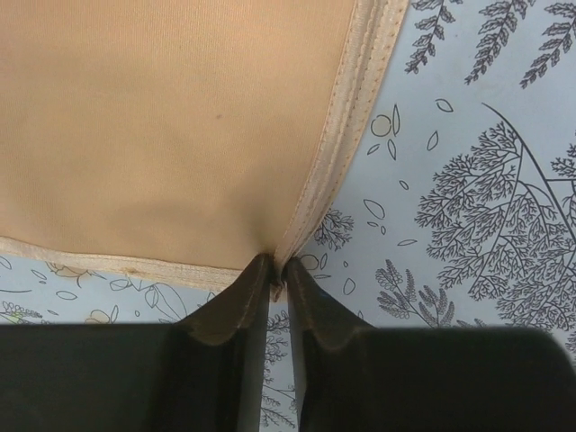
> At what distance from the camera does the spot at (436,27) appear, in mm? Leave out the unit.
108
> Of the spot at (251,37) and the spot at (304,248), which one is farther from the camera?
spot at (304,248)
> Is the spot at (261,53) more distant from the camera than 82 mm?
Yep.
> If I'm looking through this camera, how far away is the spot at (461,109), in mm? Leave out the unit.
118
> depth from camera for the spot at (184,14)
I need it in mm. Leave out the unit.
110
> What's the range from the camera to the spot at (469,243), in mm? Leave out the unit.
142
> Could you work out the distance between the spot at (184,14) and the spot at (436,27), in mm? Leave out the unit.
78
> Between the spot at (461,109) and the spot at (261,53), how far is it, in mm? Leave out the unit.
69
